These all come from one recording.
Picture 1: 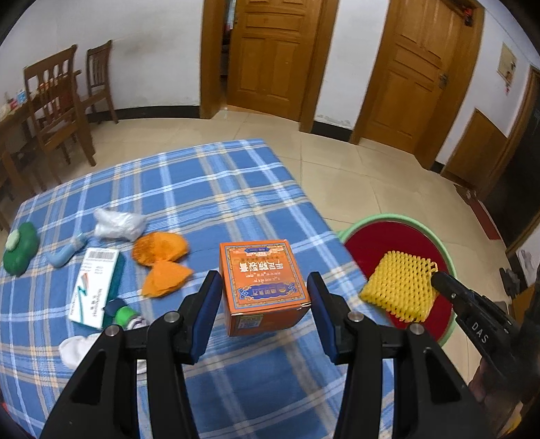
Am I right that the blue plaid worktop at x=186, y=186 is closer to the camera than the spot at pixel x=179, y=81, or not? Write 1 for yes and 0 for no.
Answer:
1
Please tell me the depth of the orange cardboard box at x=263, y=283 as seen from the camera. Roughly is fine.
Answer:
11 centimeters
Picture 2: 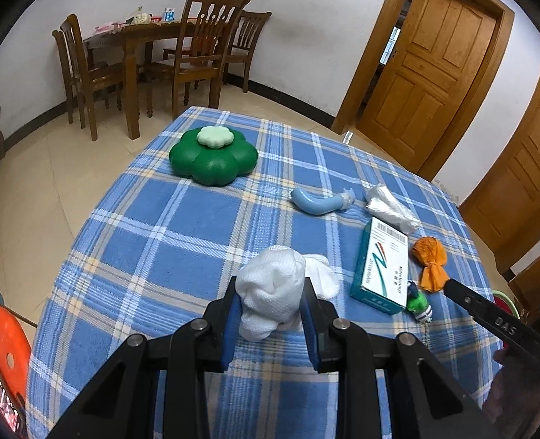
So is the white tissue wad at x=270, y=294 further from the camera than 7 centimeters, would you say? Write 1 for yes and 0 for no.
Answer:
1
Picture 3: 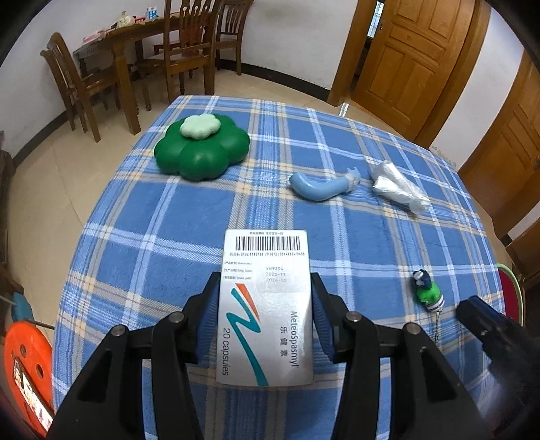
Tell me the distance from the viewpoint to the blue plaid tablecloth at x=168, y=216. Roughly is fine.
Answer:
16 centimeters
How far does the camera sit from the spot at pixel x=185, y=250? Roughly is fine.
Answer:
14 centimeters
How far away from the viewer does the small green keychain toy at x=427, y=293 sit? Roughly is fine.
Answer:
13 centimeters
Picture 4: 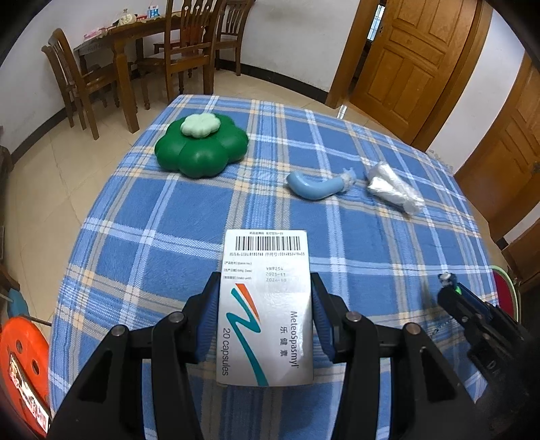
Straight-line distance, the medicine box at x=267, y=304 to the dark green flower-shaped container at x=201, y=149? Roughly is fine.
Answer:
14 centimeters
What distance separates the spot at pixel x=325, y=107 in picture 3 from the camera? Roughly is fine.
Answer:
154 centimeters
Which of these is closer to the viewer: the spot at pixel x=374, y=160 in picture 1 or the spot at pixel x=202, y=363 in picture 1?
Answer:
The spot at pixel x=202, y=363 in picture 1
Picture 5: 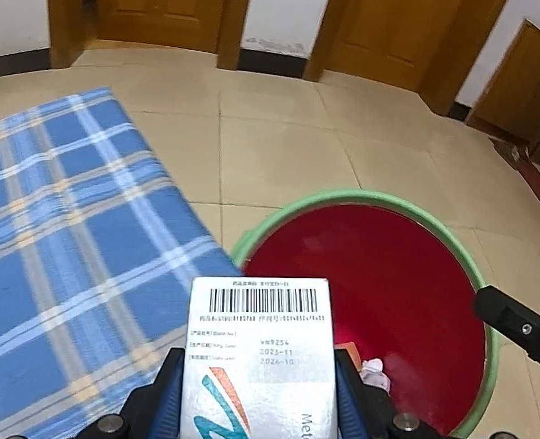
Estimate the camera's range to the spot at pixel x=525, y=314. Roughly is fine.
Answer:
13 centimeters
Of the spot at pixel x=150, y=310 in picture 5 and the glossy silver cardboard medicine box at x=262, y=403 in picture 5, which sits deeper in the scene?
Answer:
The spot at pixel x=150, y=310 in picture 5
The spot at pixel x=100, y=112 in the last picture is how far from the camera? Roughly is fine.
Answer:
30 centimeters
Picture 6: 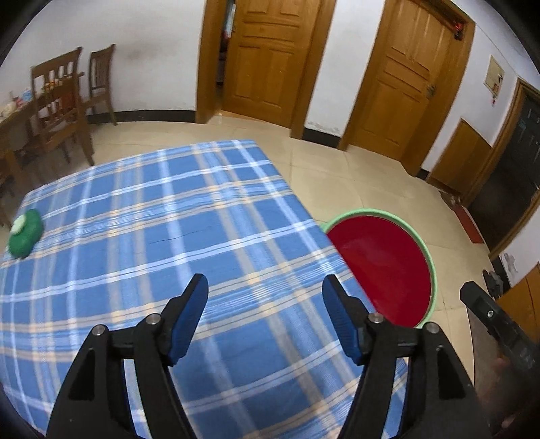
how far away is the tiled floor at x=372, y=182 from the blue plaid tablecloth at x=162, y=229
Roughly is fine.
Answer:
161 centimeters
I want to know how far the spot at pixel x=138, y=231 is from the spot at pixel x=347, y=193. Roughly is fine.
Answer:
131 centimeters
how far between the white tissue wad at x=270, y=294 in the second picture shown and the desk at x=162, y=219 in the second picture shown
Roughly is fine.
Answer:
13 centimeters
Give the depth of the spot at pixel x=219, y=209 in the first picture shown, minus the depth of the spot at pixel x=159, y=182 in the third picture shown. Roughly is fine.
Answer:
9 centimeters
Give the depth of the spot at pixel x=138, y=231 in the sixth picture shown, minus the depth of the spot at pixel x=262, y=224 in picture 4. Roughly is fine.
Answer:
6 centimeters
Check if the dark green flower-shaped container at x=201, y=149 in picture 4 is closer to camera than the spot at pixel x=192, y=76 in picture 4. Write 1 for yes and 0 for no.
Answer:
1
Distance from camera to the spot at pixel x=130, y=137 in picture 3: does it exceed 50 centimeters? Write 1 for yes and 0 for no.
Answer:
1
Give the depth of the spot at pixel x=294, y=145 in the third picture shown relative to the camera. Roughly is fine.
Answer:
23 centimeters
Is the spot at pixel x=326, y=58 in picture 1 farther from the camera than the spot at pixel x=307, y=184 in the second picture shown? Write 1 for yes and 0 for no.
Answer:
1
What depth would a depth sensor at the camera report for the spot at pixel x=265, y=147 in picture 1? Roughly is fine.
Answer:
38 centimeters
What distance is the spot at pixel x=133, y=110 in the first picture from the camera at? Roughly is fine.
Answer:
161 centimeters
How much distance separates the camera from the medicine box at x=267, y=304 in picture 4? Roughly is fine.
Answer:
10 centimeters
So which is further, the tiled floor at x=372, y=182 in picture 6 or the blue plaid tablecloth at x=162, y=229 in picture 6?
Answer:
The tiled floor
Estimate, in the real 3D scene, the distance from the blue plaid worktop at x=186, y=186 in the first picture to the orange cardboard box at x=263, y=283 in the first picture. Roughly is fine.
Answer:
22 centimeters
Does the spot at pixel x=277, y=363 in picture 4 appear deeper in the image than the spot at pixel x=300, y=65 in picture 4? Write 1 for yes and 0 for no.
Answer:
0
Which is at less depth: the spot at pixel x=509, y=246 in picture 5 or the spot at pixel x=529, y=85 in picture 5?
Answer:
The spot at pixel x=509, y=246 in picture 5
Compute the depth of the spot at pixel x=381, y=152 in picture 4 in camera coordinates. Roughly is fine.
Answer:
27 centimeters
